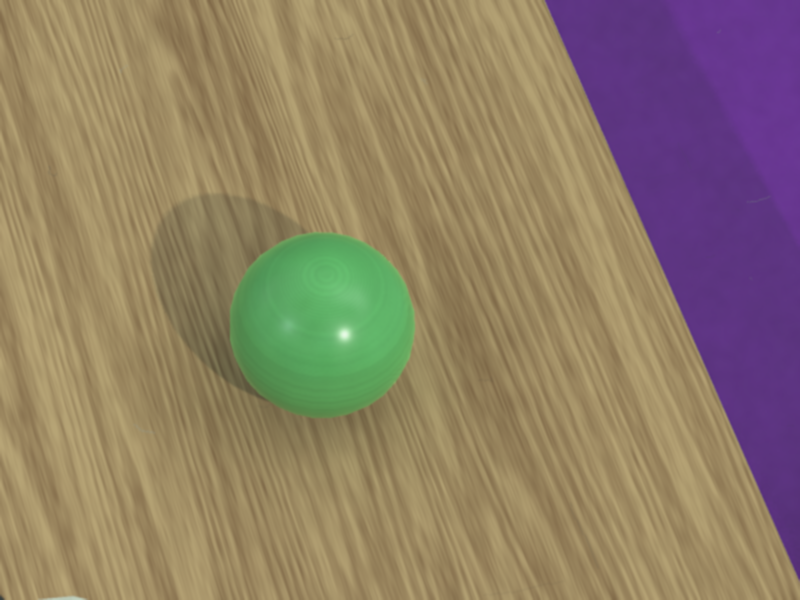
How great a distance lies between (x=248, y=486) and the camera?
88.9 centimetres

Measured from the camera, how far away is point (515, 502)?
893 millimetres

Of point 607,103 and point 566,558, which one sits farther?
point 607,103

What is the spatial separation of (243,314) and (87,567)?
0.292 feet

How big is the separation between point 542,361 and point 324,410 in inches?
3.22

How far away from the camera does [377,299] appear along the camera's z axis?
86.8 centimetres

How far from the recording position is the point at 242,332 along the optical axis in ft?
2.865

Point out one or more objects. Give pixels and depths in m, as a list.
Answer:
- ball (322,325): 0.860 m

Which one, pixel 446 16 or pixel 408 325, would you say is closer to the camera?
pixel 408 325

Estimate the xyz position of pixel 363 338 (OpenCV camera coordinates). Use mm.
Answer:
(-11, 11, 864)

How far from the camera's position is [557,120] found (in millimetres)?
972

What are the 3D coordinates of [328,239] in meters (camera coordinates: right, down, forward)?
(-0.022, -0.018, 0.878)

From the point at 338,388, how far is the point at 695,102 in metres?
1.037

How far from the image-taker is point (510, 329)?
926mm

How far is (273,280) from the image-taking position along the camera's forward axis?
34.18 inches

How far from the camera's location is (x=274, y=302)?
0.865 metres

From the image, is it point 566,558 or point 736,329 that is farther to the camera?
point 736,329

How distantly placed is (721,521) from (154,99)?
0.775ft
